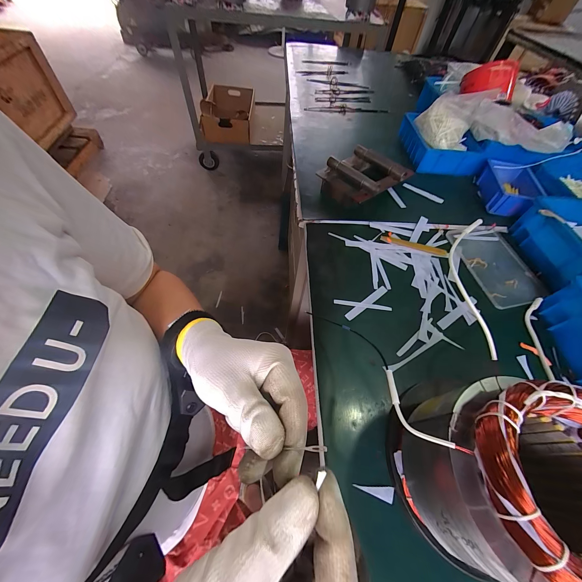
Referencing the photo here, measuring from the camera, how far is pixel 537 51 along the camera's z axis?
1372 millimetres

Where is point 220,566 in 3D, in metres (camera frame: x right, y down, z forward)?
(-0.031, 0.122, 0.110)

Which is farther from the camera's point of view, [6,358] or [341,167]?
[341,167]

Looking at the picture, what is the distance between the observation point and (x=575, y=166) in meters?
0.62

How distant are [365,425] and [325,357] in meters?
0.11

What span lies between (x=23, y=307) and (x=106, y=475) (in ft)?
0.47

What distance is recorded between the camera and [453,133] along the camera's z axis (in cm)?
60.7

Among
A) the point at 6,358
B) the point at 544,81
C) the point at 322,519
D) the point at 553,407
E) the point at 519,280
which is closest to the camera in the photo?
the point at 322,519

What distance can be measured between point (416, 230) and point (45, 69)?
2.42 metres

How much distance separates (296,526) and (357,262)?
0.41 meters

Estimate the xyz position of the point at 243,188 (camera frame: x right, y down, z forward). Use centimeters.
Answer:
(-34.9, -74.6, 181.6)

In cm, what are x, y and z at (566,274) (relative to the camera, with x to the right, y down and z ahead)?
(48.8, -3.0, 44.2)

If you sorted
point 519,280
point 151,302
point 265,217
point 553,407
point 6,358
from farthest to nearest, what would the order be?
point 265,217
point 519,280
point 151,302
point 553,407
point 6,358

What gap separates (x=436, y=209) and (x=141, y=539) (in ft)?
2.27

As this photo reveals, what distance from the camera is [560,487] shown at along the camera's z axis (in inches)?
8.69

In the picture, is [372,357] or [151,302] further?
[372,357]

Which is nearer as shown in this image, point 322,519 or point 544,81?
point 322,519

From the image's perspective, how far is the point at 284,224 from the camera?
1586 millimetres

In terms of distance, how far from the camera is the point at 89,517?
0.601 feet

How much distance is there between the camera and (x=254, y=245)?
1516 millimetres

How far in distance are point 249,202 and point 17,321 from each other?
172.1cm

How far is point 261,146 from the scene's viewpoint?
1.83 meters

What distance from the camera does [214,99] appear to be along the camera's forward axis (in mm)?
2028
